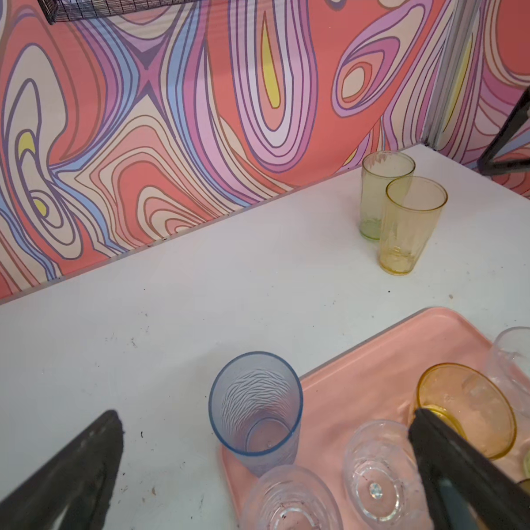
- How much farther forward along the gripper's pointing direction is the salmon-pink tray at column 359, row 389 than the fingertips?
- 21.3 centimetres.
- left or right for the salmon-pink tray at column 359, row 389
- Right.
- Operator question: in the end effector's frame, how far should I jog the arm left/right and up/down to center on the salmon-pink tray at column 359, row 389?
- 12.3 centimetres right, 22.9 centimetres down.
